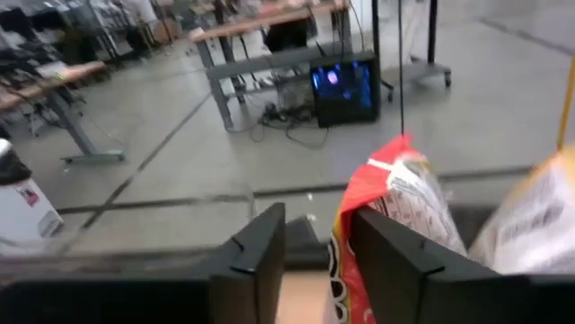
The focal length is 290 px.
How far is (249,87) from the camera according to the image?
264.7 centimetres

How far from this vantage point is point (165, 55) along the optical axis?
18.602 feet

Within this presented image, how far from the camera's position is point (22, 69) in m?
2.068

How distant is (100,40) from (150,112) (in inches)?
104.64

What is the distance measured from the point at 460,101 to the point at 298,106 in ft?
4.178

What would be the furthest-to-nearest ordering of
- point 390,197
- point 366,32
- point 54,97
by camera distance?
point 366,32
point 54,97
point 390,197

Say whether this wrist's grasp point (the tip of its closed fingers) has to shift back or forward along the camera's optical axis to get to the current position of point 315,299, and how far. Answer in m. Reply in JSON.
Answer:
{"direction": "forward", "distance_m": 0.123}

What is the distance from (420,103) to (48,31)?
210.69 inches

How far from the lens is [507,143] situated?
5.502 ft

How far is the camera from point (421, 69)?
255.7 centimetres

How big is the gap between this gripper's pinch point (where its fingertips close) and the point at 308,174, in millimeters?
1723

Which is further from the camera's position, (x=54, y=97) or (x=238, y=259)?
(x=54, y=97)

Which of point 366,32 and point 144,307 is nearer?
point 144,307

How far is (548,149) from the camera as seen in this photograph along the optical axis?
1557 mm

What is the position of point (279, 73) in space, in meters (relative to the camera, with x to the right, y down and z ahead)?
(-0.078, -0.809, 2.598)

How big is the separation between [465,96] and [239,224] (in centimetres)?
195.7

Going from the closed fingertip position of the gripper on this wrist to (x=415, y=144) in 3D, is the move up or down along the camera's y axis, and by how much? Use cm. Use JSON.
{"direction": "up", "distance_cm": 14.4}

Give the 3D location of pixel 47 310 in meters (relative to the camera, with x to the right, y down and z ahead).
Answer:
(-0.030, 0.018, 0.036)

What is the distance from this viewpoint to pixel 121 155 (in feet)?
8.421

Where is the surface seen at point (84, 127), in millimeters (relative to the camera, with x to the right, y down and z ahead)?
(-2423, -437, 3430)

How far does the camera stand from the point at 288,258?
0.259 meters

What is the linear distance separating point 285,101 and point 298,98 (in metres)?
0.127

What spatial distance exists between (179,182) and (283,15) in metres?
1.440

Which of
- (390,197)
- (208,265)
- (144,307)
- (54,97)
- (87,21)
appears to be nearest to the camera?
(144,307)

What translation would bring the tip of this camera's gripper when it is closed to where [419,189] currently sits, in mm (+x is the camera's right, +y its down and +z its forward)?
(41, -9, 5)

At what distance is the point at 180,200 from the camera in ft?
6.186
